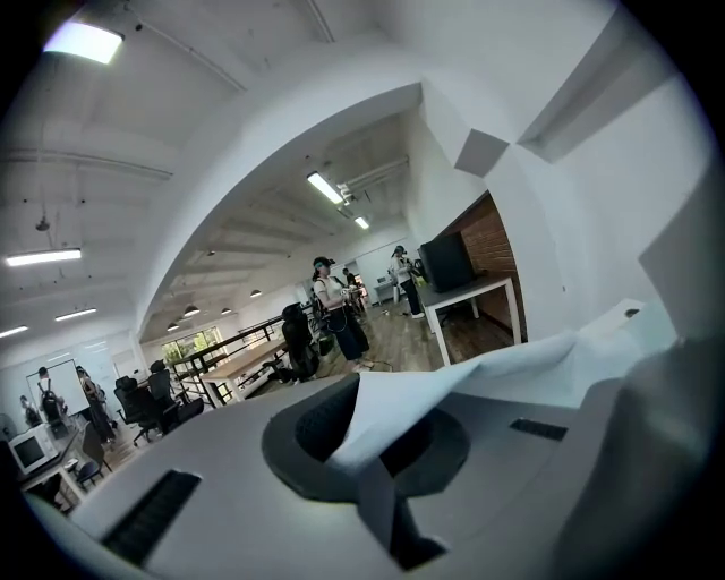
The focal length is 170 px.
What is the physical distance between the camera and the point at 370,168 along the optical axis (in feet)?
9.65

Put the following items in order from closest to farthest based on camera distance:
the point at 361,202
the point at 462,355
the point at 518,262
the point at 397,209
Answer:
the point at 518,262, the point at 462,355, the point at 361,202, the point at 397,209

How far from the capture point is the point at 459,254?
1.43m

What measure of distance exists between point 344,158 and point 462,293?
2.76 meters

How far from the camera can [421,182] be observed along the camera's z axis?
2.35 metres

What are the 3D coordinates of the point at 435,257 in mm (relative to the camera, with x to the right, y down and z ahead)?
(684, -308, 1478)

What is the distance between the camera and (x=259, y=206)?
118.16 inches

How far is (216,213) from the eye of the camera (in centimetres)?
116.7

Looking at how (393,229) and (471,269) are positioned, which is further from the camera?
(393,229)

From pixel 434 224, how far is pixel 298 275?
3.92 m

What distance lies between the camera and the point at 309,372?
1.80 metres

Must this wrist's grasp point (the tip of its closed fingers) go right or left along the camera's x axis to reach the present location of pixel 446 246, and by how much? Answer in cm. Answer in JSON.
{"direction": "right", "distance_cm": 77.7}

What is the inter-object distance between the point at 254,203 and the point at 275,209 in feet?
1.89

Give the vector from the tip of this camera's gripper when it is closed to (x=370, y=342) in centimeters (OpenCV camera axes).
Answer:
(18.2, 89.8, 297.9)

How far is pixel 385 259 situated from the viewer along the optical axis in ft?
16.21

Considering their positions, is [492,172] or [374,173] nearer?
[492,172]

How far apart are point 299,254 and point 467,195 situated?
4697mm

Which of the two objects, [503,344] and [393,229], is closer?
[503,344]

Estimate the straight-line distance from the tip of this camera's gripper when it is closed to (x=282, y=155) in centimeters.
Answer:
140.3

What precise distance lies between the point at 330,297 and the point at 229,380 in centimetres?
135.8

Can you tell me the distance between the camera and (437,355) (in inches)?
72.98

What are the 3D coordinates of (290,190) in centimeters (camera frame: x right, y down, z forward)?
(-138.8, -199.5, 297.6)

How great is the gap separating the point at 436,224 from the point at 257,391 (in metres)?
4.17

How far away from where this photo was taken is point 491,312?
6.190 feet

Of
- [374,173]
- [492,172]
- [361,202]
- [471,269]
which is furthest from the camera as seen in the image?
[361,202]

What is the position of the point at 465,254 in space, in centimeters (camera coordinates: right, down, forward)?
(95.8, -34.1, 141.7)

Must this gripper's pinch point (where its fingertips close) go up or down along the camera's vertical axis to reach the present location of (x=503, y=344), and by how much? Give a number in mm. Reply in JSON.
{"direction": "down", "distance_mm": 502}
